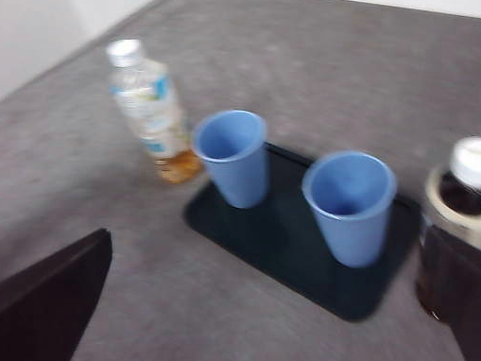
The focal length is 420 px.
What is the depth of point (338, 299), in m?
0.432
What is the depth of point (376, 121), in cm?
59.7
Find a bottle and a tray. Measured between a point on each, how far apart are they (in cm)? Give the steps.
Bottle: at (143, 90), depth ≈ 47.7 cm
Tray: at (275, 236), depth ≈ 49.5 cm
Difference across the image ≈ 22.4 cm
Depth difference = 49.5 - 47.7 = 1.8 cm
Distance = √(difference across the image² + depth difference²) = √(22.4² + 1.8²) = 22.5 cm
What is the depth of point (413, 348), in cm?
39.1
